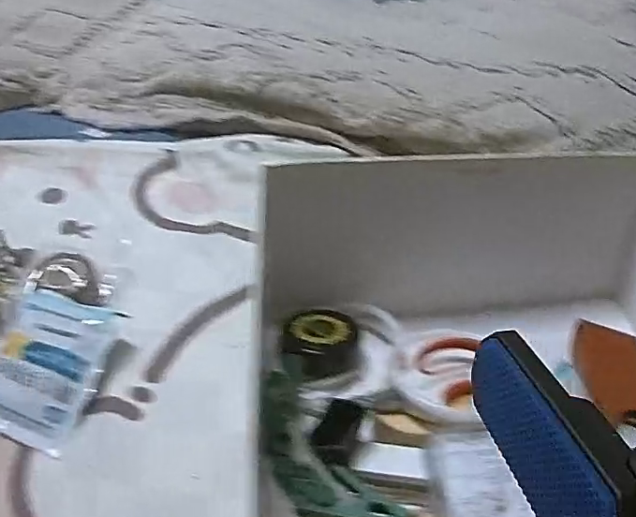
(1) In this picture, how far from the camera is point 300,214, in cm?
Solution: 32.8
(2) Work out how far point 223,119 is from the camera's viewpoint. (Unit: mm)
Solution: 522
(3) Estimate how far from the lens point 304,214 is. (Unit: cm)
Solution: 32.9
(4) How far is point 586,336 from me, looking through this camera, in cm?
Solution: 33.2
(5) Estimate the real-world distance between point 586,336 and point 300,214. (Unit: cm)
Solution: 19.4
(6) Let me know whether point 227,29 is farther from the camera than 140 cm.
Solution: No
